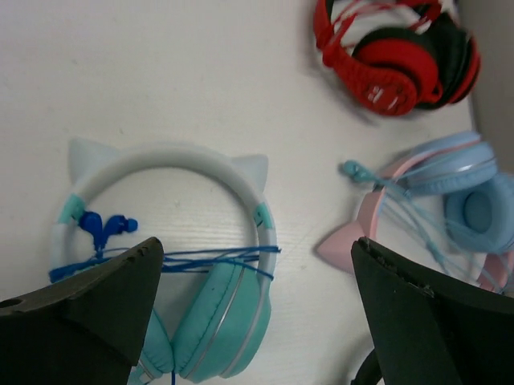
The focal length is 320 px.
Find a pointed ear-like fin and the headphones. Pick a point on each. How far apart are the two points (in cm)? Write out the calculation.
Pointed ear-like fin: at (254, 164), depth ≈ 30.6 cm
Headphones: at (398, 70), depth ≈ 29.1 cm
Gap in the image plane ≈ 16.0 cm
Depth gap = 30.6 - 29.1 = 1.5 cm
Straight-line distance = √(gap in the image plane² + depth gap²) = √(16.0² + 1.5²) = 16.1 cm
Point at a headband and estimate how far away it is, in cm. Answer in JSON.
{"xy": [99, 164], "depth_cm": 26.4}
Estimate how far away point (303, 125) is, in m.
0.331
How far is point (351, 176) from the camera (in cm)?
33.5
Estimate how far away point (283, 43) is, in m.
0.344
